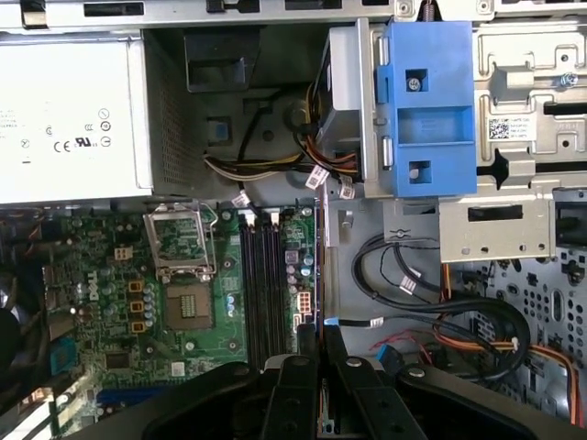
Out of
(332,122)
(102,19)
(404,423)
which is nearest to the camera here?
(404,423)

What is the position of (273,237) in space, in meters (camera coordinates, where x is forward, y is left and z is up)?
(0.318, 0.018, -0.012)

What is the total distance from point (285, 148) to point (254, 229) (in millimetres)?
79

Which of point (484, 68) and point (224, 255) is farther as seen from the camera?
point (224, 255)

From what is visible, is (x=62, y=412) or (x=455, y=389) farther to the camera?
(x=62, y=412)

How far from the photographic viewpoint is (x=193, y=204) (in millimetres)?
296

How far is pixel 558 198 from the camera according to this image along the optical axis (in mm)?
201

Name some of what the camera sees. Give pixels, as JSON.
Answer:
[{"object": "ram", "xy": [318, 266]}]

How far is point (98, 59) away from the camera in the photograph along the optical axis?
0.175 meters

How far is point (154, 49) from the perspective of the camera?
19.1 centimetres

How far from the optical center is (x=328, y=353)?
12.5cm

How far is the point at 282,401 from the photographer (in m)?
0.087

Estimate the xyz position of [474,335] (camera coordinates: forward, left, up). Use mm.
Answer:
(262, -132, -82)

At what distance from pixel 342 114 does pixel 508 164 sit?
0.085 meters

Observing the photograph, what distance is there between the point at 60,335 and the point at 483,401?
1.132ft

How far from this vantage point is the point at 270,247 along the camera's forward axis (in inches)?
12.55

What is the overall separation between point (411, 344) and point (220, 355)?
0.177 metres

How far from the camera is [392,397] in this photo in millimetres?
89
